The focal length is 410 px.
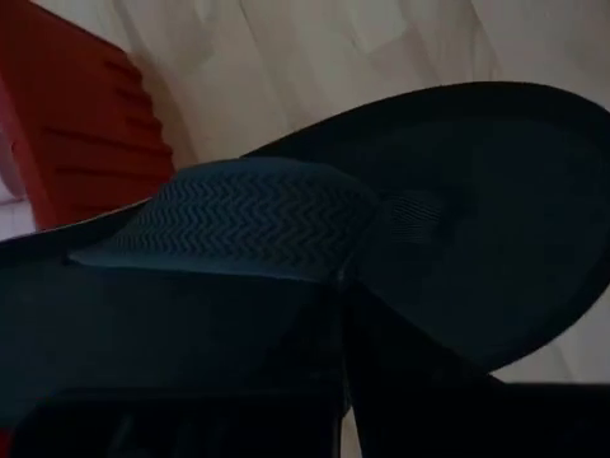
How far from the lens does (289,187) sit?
11.6 cm

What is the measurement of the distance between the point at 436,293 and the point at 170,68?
1.341ft

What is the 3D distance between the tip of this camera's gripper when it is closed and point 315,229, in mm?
21

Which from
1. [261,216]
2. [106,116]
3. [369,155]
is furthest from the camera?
[106,116]

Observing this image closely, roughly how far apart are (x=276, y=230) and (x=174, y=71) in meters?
0.403

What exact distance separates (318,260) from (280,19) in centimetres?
36.5

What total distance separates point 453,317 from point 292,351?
0.115 meters

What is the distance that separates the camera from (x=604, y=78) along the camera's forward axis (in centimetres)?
31.7

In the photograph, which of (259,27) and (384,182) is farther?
(259,27)

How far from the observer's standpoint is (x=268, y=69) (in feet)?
1.354

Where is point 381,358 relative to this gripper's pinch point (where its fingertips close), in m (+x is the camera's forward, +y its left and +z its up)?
(-0.042, -0.003, -0.001)

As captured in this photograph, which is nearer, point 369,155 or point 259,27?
point 369,155

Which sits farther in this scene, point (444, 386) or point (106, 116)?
point (106, 116)

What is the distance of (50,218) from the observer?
26.4 cm

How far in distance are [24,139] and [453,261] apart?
27.3 cm

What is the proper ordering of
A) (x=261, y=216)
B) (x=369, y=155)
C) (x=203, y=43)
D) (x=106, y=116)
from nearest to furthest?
(x=261, y=216) < (x=369, y=155) < (x=106, y=116) < (x=203, y=43)

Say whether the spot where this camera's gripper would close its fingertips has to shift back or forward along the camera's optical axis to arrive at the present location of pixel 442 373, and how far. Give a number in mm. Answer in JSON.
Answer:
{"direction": "back", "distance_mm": 50}

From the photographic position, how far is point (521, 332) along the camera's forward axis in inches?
6.68

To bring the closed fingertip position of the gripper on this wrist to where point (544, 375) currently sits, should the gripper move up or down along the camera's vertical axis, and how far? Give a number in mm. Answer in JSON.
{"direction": "down", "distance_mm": 104}

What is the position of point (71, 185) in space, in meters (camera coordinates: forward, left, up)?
(0.293, 0.168, 0.031)

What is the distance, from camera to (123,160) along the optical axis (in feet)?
1.220

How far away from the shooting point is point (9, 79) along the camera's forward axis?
27.4 centimetres

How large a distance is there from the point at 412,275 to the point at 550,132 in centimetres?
6.8

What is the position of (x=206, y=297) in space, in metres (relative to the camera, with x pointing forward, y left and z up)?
(0.157, 0.038, -0.026)

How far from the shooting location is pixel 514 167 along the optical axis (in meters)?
0.144

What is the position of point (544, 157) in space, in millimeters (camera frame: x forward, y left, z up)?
(143, -83, 25)

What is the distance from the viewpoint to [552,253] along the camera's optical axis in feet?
0.516
